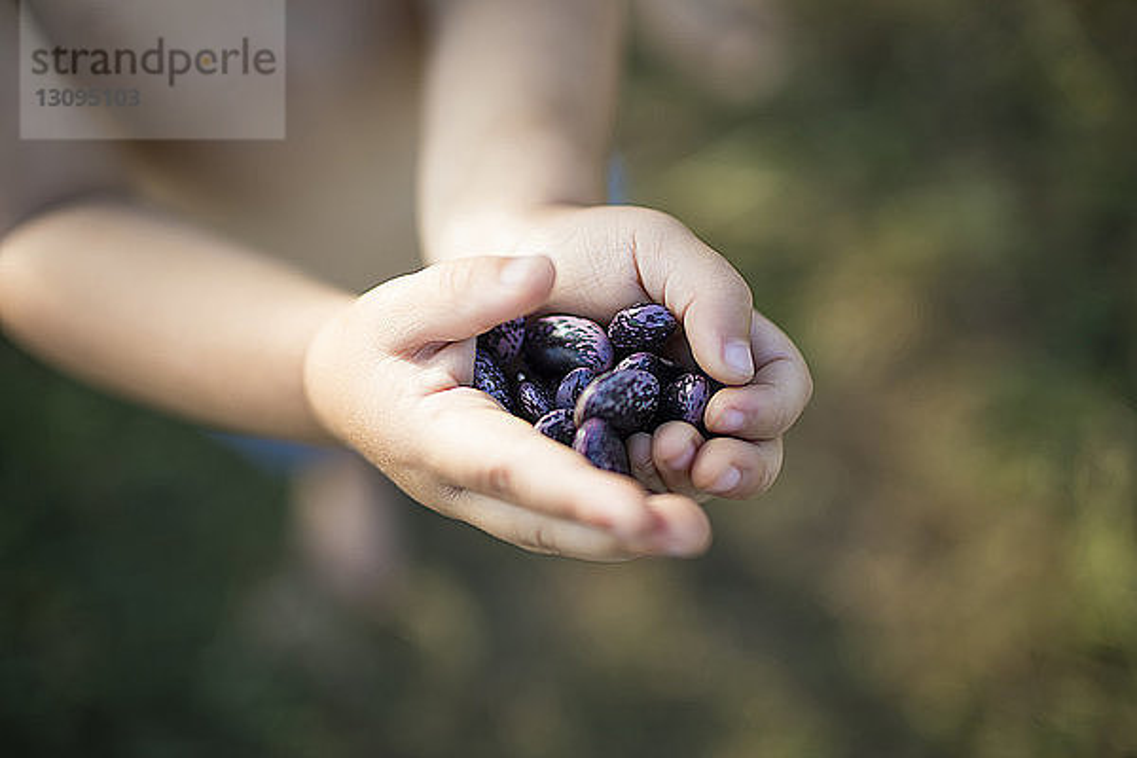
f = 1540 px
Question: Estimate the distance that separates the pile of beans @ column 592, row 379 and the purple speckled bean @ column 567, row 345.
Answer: About 1.3 cm, straight-line.

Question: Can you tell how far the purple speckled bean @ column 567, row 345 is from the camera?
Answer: Close to 41.2 cm.

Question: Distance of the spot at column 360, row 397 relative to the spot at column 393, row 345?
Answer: Best guess: 1.9 cm.

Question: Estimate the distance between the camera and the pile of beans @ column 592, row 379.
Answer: Estimated at 40.6 cm.

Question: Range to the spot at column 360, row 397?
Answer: 40.6 cm or so.

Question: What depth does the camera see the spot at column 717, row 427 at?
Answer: Close to 37.8 cm.

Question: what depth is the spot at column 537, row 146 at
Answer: Approximately 50.1 cm.

